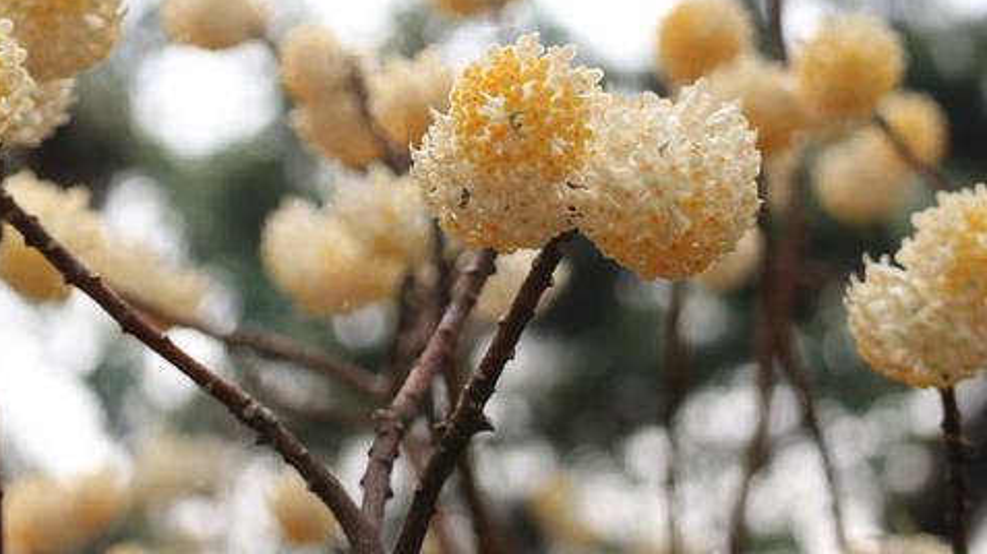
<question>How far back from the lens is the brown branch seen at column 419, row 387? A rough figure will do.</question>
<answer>58 cm</answer>
